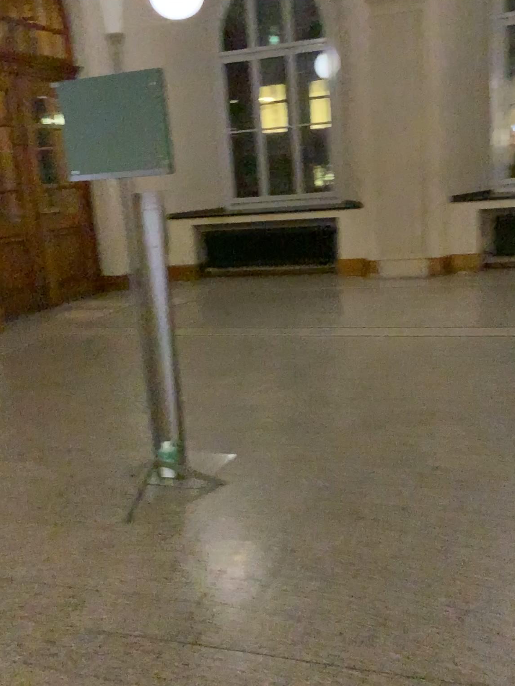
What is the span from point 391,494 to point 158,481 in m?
1.07

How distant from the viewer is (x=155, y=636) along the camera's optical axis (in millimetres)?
2258

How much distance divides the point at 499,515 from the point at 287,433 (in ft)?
4.39

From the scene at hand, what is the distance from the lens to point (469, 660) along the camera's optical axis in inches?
80.1

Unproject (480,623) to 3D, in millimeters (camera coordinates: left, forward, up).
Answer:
(-673, 2189, -848)

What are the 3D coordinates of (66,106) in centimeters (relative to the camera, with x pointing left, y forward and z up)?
(79, 297, 98)

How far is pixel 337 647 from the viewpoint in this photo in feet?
7.02

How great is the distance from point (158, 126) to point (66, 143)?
0.44 m

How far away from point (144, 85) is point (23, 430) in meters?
2.29

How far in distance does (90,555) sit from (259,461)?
1.05m

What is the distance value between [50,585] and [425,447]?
6.11 ft

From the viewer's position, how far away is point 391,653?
209cm

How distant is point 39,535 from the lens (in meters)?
2.97

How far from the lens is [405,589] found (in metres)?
2.39

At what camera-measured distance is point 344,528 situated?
2.82 meters

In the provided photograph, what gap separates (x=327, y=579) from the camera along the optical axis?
2488 millimetres

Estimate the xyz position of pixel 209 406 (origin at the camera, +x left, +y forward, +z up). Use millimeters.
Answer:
(296, 4445, -393)

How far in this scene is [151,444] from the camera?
11.4 ft
